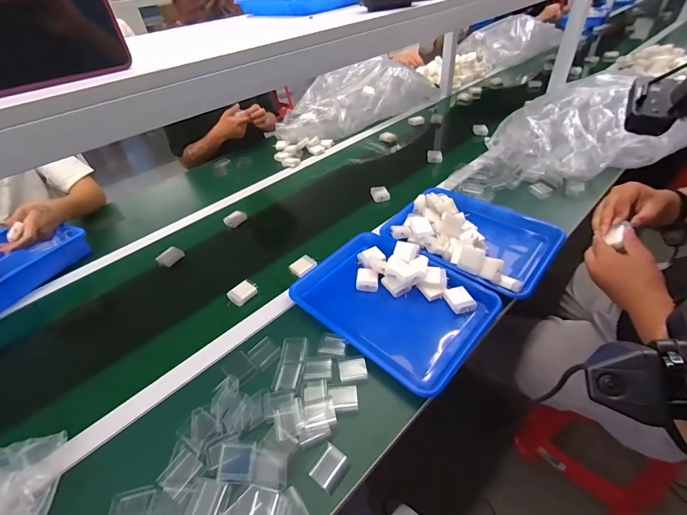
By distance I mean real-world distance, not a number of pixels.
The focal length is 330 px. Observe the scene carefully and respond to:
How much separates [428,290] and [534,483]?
0.640 meters

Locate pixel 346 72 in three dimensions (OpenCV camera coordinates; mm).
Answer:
(9, -709, 1274)

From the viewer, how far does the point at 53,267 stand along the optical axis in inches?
30.05

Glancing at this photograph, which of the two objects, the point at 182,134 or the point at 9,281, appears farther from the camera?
the point at 182,134

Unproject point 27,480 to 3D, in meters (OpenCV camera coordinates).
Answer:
(-0.384, 0.272, 0.405)

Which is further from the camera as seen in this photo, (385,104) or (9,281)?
(385,104)

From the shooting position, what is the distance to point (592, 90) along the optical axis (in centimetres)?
94.5

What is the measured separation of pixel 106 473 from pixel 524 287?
0.769 metres

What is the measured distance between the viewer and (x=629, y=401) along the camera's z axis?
0.514 feet

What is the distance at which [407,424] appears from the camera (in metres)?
0.479

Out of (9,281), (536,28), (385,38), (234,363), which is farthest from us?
(385,38)

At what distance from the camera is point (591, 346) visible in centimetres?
71.7

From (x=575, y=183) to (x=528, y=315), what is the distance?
1.156 ft

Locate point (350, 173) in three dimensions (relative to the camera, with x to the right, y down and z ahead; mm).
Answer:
(33, -393, 1558)

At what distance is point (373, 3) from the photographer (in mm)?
576

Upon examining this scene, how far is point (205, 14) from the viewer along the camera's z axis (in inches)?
35.78

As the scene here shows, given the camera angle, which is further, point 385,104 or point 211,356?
point 385,104

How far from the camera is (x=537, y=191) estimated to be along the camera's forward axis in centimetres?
83.6

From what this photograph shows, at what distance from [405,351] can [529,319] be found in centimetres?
50.4

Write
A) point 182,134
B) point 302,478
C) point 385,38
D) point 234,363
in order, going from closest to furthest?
point 302,478, point 234,363, point 182,134, point 385,38

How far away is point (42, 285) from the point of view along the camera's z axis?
76.6cm

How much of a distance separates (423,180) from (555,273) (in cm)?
81.2

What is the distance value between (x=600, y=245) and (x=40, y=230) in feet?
3.727
